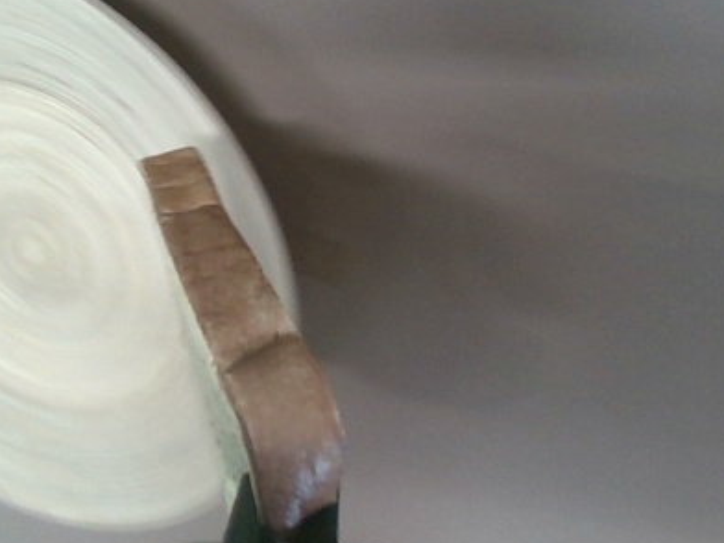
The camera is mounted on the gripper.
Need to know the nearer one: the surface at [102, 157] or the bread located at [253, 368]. bread located at [253, 368]
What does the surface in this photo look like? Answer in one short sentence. It is a plain, greyish surface with a soft shadow across it.
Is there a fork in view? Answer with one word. No
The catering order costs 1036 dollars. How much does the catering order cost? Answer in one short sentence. The catering order costs 1036 dollars.
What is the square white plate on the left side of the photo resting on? The white plate is round rather than square, and it rests on a plain greyish surface.
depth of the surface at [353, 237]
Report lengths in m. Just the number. 0.326
